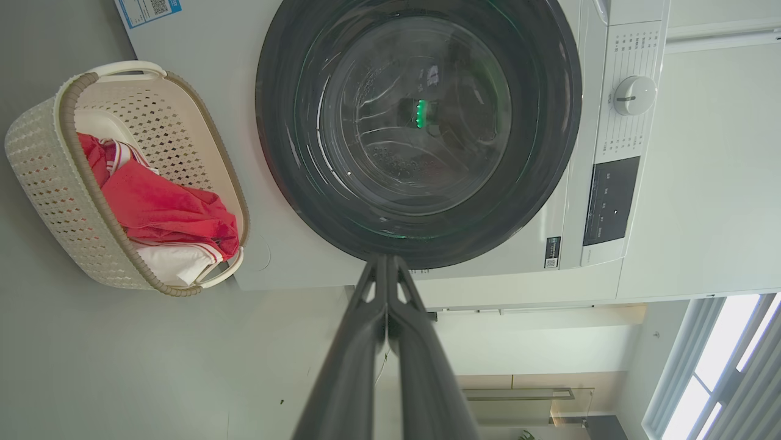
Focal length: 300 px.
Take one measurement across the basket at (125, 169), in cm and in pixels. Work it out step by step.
Real span ≈ 26.1 cm
Edge pixels: (76, 76), (192, 294)
Span in pixels = √((192 - 76)² + (294 - 76)²) = 247 px
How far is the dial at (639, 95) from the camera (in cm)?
38.0
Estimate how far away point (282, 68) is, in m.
0.407
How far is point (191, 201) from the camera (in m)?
0.441
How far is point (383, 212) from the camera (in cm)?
49.1
